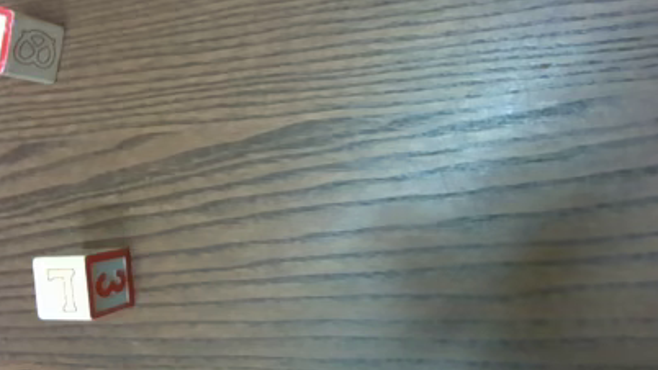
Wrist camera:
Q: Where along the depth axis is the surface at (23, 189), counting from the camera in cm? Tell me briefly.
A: That's 28.0 cm.
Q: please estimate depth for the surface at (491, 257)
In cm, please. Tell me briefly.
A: 20.5 cm from the camera.
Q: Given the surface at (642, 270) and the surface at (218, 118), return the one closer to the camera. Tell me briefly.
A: The surface at (642, 270), I think.
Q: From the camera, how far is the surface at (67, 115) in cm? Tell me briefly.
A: I'd say 26.9 cm.
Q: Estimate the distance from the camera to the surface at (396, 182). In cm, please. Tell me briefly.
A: I'd estimate 21.6 cm.
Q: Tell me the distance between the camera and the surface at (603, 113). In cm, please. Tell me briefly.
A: 19.2 cm or so.
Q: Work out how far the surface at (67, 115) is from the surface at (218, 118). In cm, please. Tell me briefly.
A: Roughly 8.7 cm.
